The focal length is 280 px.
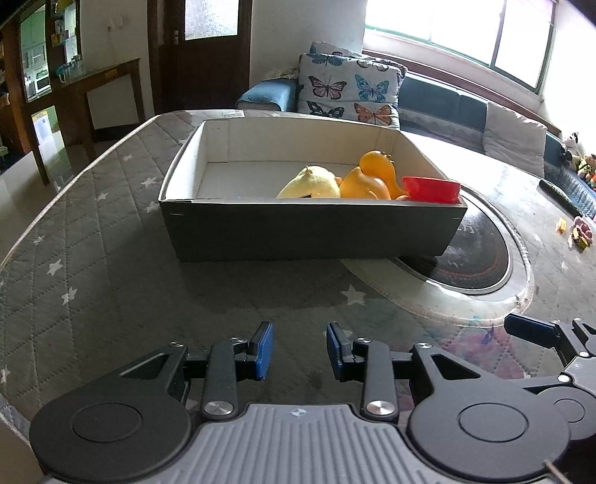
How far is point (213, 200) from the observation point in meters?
0.194

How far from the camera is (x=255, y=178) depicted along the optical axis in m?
0.335

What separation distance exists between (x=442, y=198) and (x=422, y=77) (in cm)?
185.4

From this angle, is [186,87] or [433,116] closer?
[433,116]

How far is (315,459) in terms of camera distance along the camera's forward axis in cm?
4.5

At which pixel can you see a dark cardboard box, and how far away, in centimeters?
(309, 235), 22.8 centimeters

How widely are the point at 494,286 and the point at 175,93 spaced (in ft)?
8.280

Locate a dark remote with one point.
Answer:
(559, 194)

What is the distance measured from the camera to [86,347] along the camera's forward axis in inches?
6.75

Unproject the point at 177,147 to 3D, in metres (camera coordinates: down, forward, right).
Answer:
(-0.197, 0.413, -0.211)

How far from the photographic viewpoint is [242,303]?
0.219m

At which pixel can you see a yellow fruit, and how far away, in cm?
[311, 184], 24.3 cm

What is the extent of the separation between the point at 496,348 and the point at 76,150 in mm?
3367

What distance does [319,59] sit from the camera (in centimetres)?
126.7

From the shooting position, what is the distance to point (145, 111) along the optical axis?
71.79 inches

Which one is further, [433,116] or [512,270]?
[433,116]

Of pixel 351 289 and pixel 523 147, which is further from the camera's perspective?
pixel 523 147

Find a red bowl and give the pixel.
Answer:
[430, 189]

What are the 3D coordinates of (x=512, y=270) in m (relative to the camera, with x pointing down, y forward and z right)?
(0.010, 0.279, 0.271)

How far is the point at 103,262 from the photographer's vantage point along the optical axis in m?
0.233

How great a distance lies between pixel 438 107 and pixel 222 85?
1.613 meters
